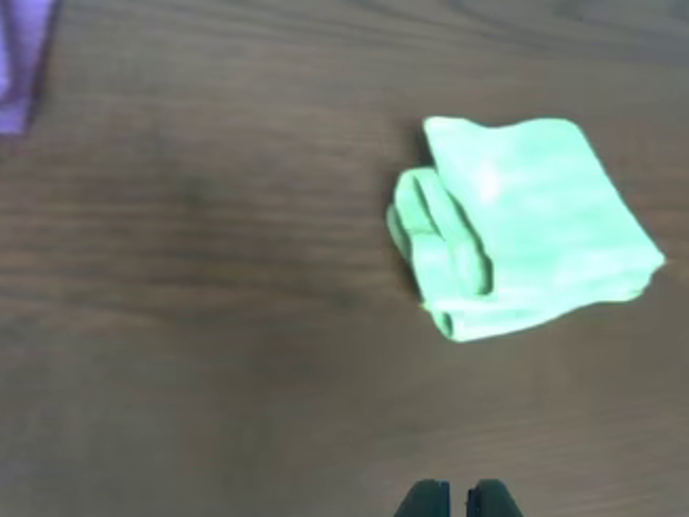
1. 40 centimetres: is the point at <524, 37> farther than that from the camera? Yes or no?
Yes
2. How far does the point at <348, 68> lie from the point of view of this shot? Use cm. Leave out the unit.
46
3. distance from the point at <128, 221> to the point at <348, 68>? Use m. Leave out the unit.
0.18
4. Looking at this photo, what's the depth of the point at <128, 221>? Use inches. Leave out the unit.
15
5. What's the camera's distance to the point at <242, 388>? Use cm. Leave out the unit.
35
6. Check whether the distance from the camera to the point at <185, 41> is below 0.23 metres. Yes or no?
No
